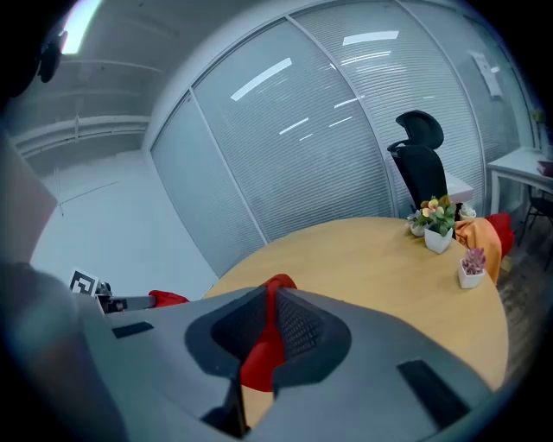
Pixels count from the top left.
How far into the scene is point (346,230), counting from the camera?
56.8 centimeters
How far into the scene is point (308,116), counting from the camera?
70.7 centimeters
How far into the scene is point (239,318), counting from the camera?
7.1 centimeters
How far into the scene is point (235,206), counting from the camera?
117.2 centimeters
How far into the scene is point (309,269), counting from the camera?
44.1 centimeters
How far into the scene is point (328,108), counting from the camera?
64.1 centimeters
